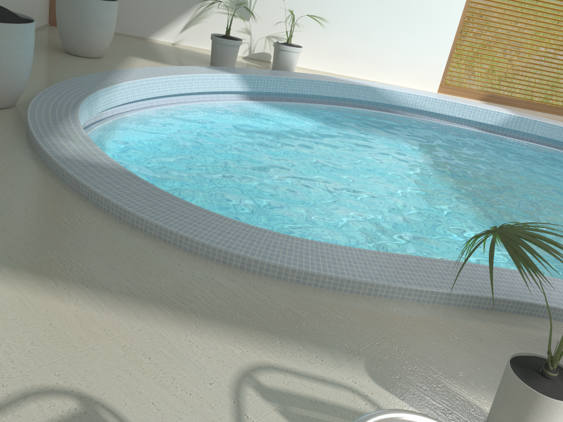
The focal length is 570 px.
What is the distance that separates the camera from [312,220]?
13.6 feet

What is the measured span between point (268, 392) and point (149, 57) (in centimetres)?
591

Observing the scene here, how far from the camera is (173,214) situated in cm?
299

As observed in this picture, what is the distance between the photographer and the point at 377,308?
2.69 m

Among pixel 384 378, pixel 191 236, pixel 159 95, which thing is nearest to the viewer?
pixel 384 378

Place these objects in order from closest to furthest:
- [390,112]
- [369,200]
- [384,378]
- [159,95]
[384,378] → [369,200] → [159,95] → [390,112]

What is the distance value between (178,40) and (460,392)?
23.4 feet

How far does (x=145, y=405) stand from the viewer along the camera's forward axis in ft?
6.05

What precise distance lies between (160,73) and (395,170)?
104 inches

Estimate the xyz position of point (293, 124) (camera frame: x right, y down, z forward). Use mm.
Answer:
(131, -992, 6529)

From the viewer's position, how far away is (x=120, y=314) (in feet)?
7.40

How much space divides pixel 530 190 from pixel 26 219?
4996 mm

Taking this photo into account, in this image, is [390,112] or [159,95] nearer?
[159,95]

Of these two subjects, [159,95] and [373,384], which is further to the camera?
[159,95]

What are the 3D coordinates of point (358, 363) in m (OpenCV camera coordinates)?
(0.31, 0.61, 2.28)

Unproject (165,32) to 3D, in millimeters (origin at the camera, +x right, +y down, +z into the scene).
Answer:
(-1665, -2561, 8182)

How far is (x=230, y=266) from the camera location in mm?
2775

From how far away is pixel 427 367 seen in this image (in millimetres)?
2352

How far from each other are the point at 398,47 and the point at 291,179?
4.56m

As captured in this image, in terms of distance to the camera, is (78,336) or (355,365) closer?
(78,336)

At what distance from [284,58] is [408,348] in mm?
6047

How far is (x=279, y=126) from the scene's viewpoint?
20.7ft

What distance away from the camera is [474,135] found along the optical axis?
7.90 m
